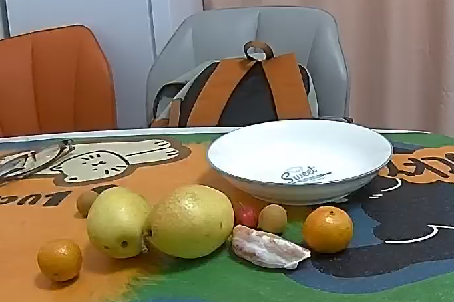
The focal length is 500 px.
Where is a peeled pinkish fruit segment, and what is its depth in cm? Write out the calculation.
Pixel: (270, 246)
Opposite edges: (230, 240), (302, 261)
Size in the image = √((302 - 230)² + (261 - 240)²) = 75 px
Actual size ≈ 6.4 cm
Distance = focal length × actual size / size in the image = 500 × 6.4 / 75 = 42.7 cm
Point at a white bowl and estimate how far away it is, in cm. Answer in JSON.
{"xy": [300, 161], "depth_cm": 59.5}
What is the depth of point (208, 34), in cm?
111.4
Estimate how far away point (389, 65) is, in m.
1.691
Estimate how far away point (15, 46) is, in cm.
120.5
